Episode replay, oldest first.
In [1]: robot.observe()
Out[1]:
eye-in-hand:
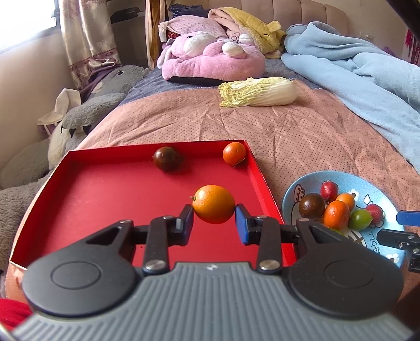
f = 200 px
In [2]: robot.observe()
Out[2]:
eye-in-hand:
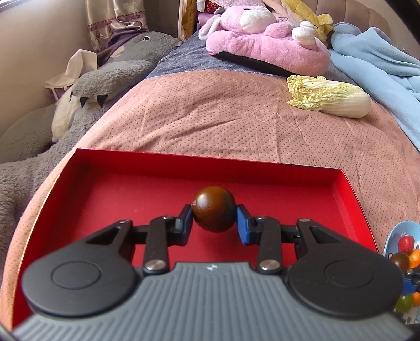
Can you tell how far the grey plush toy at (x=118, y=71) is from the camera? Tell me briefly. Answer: It's about 621mm away.
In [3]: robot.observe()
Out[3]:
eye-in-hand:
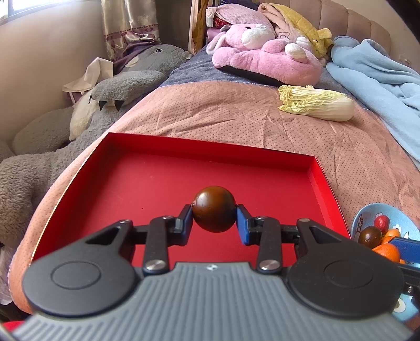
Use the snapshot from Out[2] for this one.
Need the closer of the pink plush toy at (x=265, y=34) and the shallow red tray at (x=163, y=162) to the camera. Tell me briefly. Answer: Looks like the shallow red tray.
